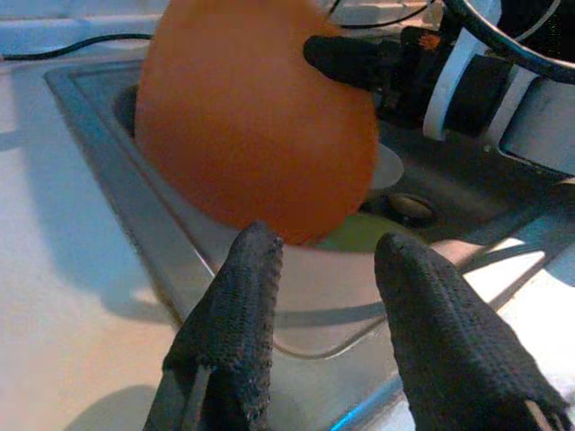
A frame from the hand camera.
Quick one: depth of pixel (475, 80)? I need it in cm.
20.2
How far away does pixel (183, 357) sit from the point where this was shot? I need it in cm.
6.1
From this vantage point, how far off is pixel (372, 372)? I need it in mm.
117
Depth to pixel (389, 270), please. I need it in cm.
8.8
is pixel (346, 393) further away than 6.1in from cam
Nope.
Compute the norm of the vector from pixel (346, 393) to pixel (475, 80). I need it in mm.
183
